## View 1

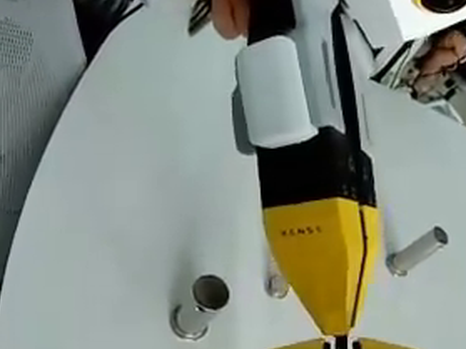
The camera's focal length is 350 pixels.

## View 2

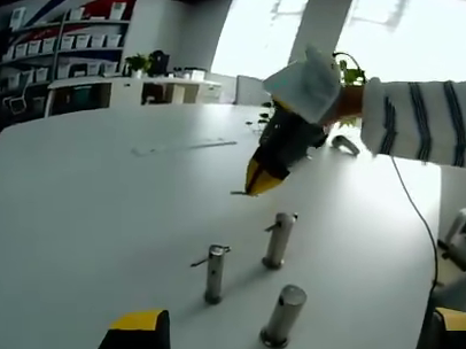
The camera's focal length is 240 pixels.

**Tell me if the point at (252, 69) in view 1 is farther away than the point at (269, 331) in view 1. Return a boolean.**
false

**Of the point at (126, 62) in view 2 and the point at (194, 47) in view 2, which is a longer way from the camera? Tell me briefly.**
Probably the point at (194, 47) in view 2.

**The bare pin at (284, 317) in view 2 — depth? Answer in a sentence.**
It's 152 millimetres away.

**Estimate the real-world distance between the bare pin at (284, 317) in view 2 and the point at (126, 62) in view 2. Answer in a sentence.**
My estimate is 3653 millimetres.

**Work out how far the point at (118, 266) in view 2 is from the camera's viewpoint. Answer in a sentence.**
I'd say 228 millimetres.

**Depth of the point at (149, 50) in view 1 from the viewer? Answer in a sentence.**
The camera is 381 millimetres from the point at (149, 50) in view 1.

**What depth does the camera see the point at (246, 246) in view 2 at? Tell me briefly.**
Somewhere near 292 millimetres.

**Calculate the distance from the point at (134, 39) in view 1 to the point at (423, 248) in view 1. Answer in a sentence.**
It's about 377 millimetres.

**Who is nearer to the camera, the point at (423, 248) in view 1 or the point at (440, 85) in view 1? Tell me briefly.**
Looks like the point at (423, 248) in view 1.

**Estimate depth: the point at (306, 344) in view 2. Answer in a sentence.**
That's 170 millimetres.

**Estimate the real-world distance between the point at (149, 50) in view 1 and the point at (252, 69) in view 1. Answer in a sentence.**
It's about 316 millimetres.

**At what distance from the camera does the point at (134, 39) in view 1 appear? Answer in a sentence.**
That's 384 millimetres.

